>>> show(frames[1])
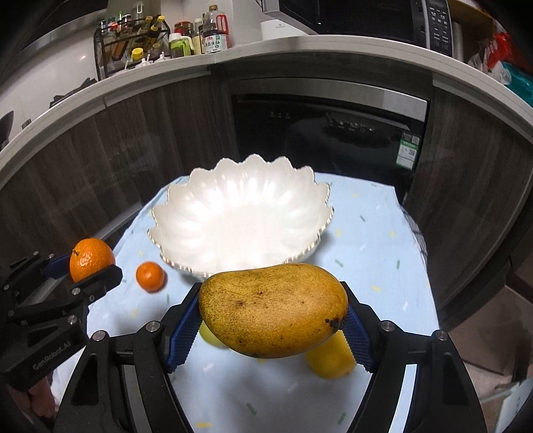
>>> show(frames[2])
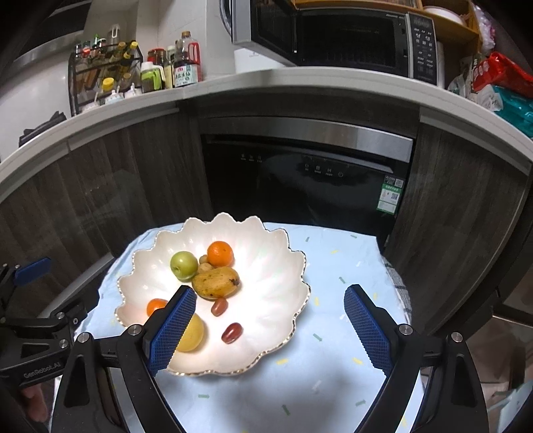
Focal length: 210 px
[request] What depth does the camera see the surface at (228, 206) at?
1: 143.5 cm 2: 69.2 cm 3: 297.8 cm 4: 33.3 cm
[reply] 2: 69.2 cm
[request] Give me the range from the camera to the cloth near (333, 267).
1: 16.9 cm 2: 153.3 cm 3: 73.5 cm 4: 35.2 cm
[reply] 4: 35.2 cm
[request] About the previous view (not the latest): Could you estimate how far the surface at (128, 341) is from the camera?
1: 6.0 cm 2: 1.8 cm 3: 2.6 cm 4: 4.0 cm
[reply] 1: 6.0 cm
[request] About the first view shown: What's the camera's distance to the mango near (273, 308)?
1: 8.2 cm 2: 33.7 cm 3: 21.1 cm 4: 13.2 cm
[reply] 1: 8.2 cm
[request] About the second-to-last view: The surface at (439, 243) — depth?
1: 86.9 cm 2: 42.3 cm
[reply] 2: 42.3 cm
